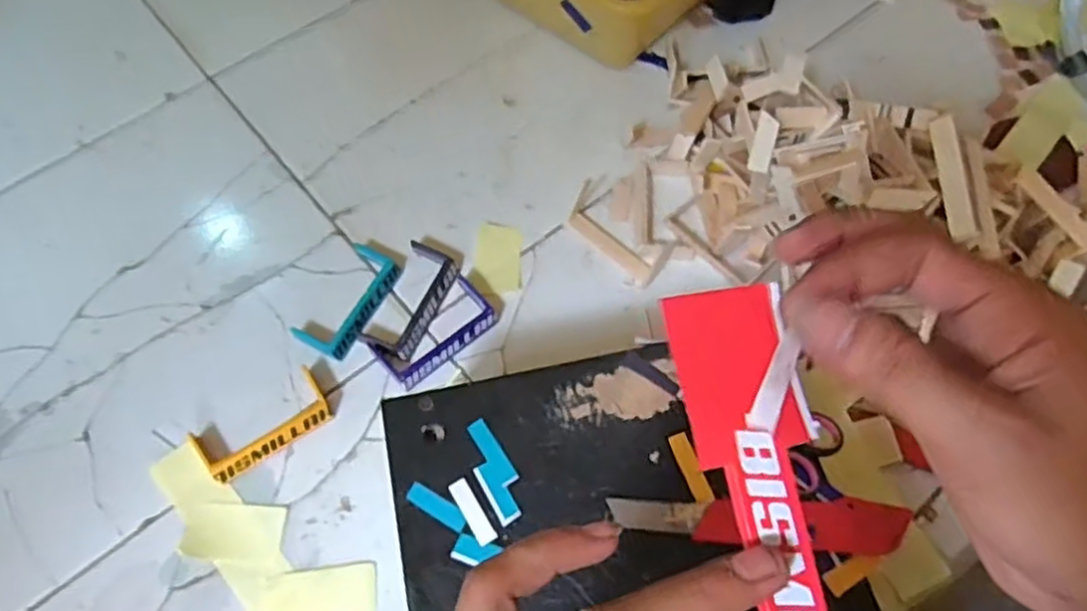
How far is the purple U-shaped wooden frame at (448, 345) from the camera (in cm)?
64.9
